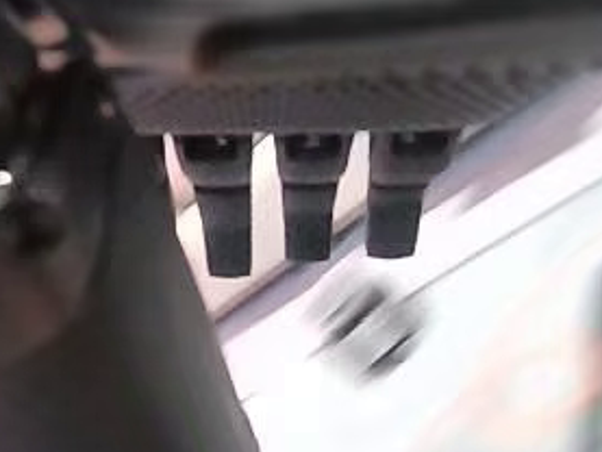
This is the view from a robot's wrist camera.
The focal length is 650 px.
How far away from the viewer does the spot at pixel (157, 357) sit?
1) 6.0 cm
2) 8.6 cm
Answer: 1) 6.0 cm
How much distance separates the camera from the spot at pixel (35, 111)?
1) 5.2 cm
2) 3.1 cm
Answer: 1) 5.2 cm
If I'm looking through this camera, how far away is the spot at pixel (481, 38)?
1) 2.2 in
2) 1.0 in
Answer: 1) 2.2 in
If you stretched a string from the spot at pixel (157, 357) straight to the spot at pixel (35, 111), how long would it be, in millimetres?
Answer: 24 mm.
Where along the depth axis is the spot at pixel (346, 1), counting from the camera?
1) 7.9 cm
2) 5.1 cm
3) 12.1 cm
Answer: 2) 5.1 cm
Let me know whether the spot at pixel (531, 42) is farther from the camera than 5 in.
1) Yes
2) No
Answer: 2) No
